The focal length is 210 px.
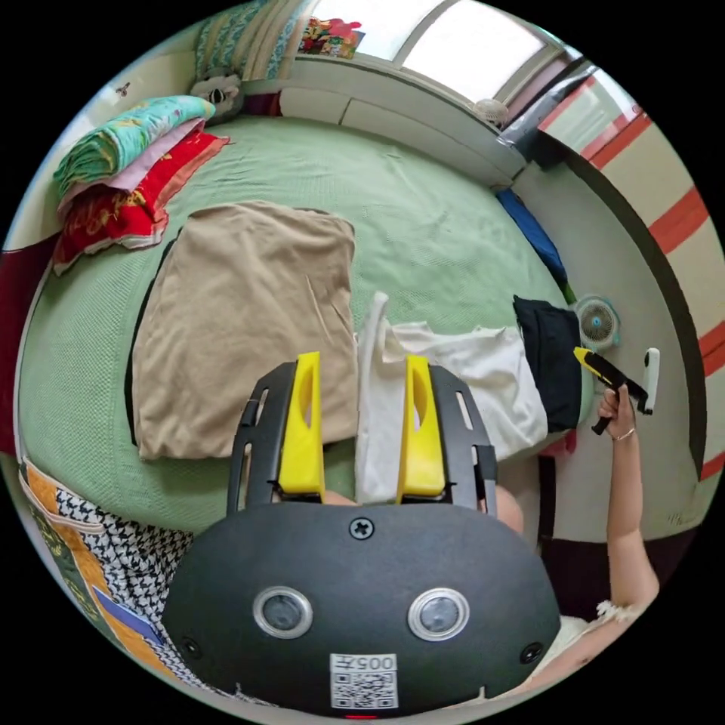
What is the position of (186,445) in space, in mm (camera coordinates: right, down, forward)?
(-220, 94, 194)

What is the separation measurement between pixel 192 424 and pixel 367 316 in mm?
343

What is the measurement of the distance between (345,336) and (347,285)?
0.291 feet

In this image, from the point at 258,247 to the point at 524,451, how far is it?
2.599 ft

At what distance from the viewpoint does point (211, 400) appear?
0.701ft

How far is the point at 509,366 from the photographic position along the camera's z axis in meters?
0.518

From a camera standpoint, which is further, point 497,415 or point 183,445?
point 497,415

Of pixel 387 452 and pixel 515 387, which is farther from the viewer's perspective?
pixel 515 387

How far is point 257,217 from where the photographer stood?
0.257m

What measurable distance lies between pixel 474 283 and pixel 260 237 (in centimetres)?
59.5

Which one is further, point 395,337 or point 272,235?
point 395,337

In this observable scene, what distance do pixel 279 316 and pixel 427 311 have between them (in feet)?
1.108

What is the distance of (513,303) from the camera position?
62.7cm

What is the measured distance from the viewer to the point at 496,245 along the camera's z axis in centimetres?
78.2

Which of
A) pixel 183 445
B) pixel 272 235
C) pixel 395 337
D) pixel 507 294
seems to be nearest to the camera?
pixel 183 445

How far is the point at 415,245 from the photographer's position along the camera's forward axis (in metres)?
0.543

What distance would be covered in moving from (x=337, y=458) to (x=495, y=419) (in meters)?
0.376

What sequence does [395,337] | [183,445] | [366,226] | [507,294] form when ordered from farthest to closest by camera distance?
[507,294] > [366,226] > [395,337] > [183,445]

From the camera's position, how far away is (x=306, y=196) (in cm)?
46.7

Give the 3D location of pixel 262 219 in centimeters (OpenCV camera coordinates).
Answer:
(-16.5, -23.5, 26.2)

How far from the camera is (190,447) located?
19.6cm

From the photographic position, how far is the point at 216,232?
0.228m

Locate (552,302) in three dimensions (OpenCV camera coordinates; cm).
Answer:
(97.7, -35.2, 84.0)
